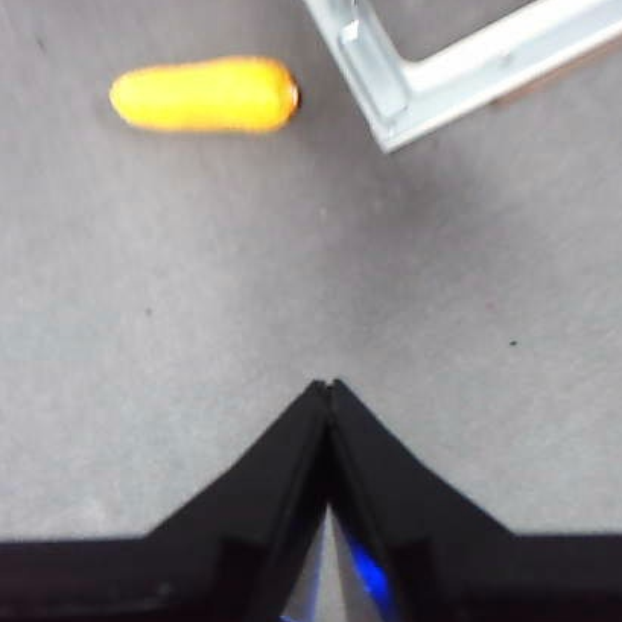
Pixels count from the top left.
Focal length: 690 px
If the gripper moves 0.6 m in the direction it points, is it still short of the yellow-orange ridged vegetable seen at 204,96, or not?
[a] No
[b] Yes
[a]

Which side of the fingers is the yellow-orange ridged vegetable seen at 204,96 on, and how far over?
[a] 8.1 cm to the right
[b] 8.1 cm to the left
[b]

